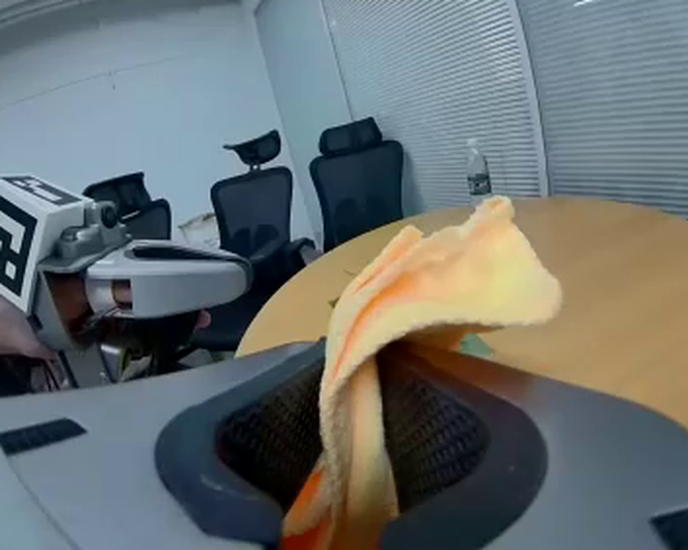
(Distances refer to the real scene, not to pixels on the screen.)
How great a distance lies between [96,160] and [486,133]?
2.815 m

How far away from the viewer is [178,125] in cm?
211.3

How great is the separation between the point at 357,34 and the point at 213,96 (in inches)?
62.61

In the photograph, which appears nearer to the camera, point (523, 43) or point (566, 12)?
point (566, 12)

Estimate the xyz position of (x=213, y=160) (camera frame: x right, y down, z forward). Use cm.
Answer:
(-116.2, -94.7, 232.8)

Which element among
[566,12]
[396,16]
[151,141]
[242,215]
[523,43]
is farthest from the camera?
[151,141]

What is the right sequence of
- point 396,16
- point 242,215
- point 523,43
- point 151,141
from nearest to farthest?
point 523,43 → point 396,16 → point 242,215 → point 151,141

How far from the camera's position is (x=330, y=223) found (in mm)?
1580

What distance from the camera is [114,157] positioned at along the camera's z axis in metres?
1.973

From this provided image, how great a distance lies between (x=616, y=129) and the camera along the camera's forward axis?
598 millimetres

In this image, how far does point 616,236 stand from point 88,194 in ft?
5.447

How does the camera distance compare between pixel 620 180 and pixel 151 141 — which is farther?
pixel 151 141

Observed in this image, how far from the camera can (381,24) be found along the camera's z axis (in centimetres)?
105.7

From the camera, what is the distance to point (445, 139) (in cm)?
114.1

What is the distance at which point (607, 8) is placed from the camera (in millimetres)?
415

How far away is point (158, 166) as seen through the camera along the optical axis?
2.157m

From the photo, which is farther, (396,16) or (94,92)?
(94,92)

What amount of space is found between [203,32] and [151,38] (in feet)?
1.578

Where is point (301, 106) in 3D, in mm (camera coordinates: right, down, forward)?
(-344, -1267, 1987)

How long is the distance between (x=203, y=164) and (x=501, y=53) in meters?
2.382

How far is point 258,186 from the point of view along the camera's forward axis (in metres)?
1.451

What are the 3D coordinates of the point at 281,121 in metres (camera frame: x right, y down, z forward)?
(-0.585, -1.356, 2.388)

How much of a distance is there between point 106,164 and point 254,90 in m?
1.454
